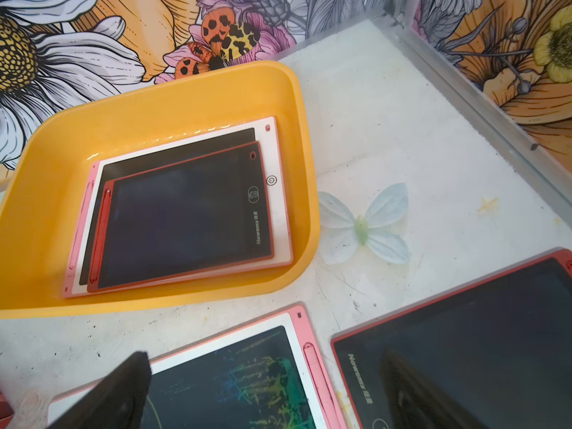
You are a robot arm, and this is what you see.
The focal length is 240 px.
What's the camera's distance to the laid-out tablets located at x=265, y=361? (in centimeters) 22.7 cm
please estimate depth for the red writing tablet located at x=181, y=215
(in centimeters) 28.8 cm
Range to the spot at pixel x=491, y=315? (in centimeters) 22.6 cm
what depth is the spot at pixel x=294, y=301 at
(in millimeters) 249 mm
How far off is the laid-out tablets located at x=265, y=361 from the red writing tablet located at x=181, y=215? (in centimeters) 18.2 cm
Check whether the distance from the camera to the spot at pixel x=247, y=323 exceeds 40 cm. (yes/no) No
